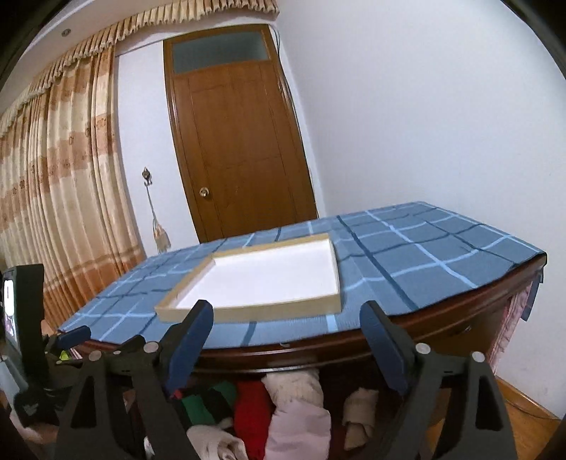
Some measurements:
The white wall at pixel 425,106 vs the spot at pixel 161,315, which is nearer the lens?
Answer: The spot at pixel 161,315
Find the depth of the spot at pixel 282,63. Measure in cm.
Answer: Approx. 130.4 cm
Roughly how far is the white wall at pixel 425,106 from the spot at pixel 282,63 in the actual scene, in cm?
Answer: Approx. 136.4 cm
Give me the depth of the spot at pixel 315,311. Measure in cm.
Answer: Approx. 27.1 cm
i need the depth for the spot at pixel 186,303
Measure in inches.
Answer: Approx. 14.9 in
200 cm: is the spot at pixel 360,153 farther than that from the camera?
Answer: No
